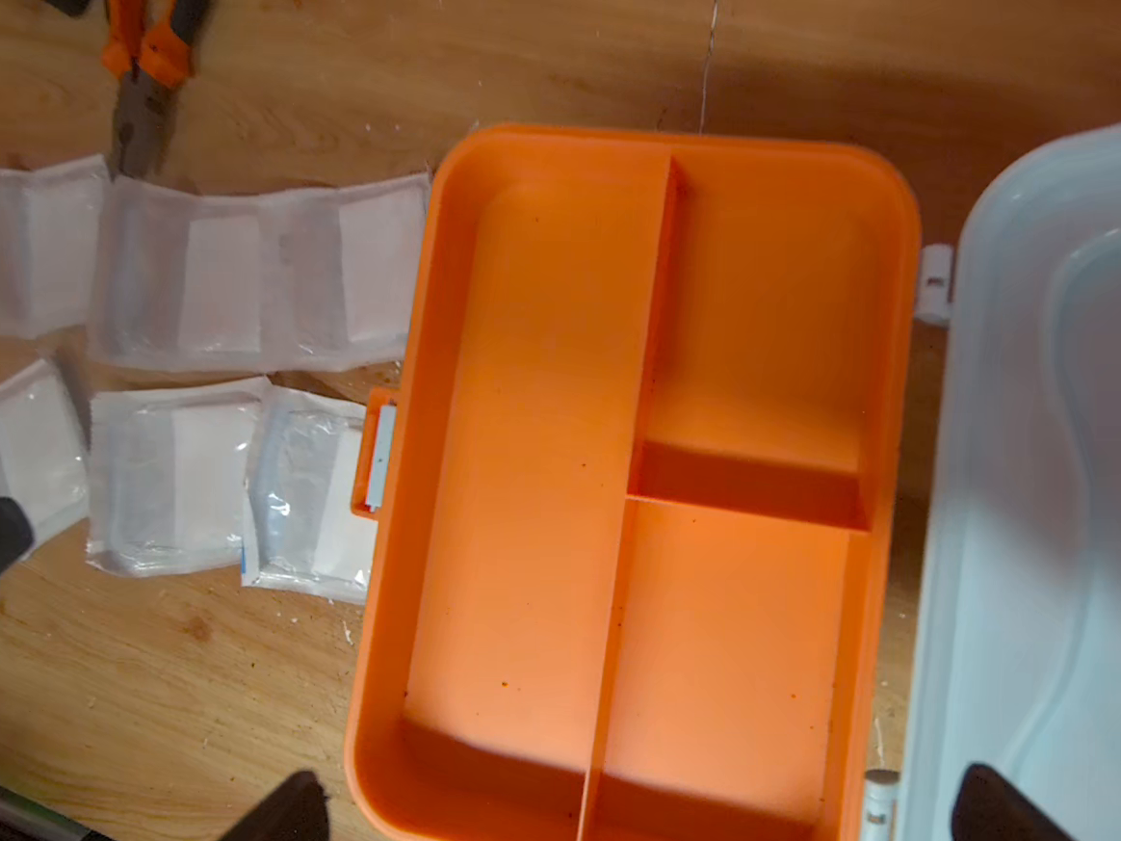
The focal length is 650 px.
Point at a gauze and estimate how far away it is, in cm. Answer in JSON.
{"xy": [180, 473], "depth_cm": 36.1}
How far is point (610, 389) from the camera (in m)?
0.227
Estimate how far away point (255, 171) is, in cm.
38.1
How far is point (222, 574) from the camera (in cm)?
36.2
